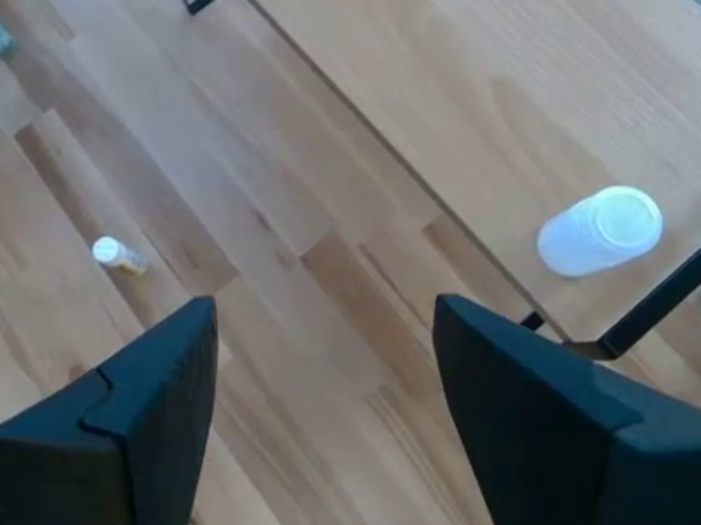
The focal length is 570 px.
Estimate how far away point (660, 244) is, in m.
0.296
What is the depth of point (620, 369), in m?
0.424
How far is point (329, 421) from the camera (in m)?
0.427
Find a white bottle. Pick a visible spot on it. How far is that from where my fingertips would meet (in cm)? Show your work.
Where the fingertips would meet: at (337, 317), depth ≈ 10.9 cm
White bottle: at (604, 232), depth ≈ 24.1 cm
Forward = object depth - fingertip depth = 24.1 - 10.9 = 13.2 cm
Right of the fingertips ≈ 12.8 cm
Down from the fingertips ≈ -1.4 cm
Distance = √(forward² + right² + down²) = √(13.2² + 12.8² + (-1.4)²) = 18.4 cm
